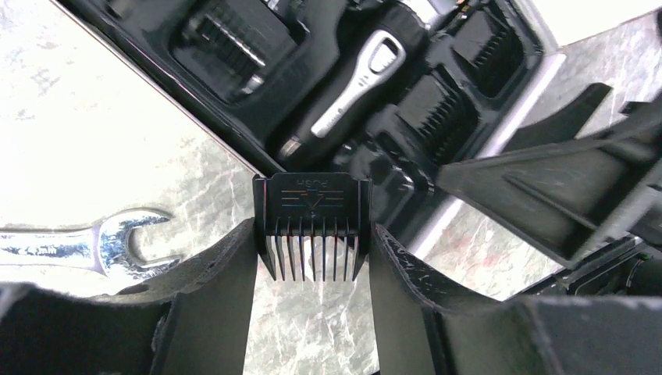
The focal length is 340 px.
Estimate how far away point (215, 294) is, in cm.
8.2
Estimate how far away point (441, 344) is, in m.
0.053
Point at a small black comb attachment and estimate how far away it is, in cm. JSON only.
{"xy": [311, 205], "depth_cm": 14.1}
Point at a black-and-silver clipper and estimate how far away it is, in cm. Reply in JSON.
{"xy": [414, 17], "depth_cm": 20.5}
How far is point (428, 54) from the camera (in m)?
0.210
